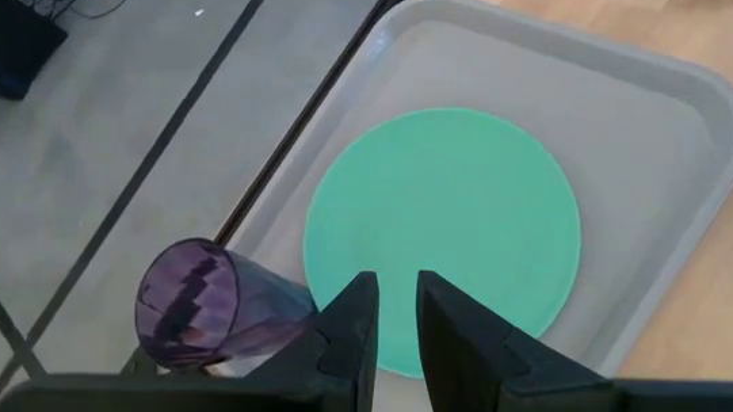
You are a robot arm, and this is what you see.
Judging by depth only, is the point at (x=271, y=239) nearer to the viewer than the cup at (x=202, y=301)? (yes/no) no
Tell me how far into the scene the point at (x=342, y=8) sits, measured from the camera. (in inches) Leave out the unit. 68
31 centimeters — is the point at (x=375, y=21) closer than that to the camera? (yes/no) no
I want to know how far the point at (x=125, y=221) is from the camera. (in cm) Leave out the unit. 182
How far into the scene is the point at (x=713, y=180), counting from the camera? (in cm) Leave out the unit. 35
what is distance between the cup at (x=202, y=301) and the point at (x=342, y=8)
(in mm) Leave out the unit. 1615
